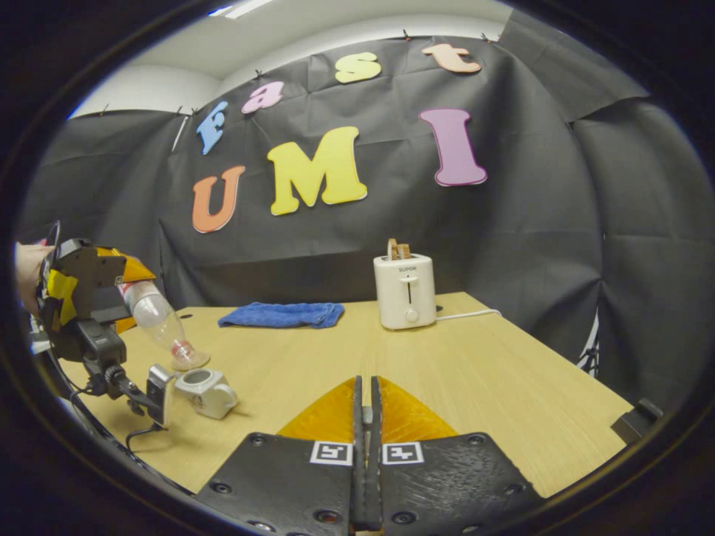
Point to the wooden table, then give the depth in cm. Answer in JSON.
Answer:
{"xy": [486, 387], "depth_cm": 23.6}

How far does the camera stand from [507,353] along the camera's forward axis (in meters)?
0.309

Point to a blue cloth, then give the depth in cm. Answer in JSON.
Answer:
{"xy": [281, 314], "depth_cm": 65.5}

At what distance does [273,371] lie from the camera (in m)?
0.356

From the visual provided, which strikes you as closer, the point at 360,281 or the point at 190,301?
the point at 360,281

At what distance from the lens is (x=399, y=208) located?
0.690m

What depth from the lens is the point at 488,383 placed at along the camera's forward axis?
0.246 meters

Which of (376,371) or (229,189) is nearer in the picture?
(376,371)

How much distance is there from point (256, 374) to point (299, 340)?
0.540 feet

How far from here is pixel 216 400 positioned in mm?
203

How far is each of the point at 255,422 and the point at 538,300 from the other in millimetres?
780

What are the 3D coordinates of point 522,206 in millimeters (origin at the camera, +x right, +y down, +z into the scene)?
(488, -213, 565)

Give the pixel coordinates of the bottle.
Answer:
(155,316)

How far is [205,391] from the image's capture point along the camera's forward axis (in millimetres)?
194

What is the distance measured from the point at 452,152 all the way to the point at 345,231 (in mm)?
439

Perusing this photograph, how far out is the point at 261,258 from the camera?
2.732ft

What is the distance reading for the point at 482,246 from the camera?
0.653m

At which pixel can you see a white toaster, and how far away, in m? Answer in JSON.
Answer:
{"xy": [404, 290], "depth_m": 0.491}

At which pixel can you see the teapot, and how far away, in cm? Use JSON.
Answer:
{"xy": [207, 391], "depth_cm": 19.6}

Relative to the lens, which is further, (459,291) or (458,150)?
(459,291)

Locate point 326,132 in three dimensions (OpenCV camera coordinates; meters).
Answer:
(-0.119, -0.561, 0.738)

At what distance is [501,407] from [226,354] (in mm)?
500
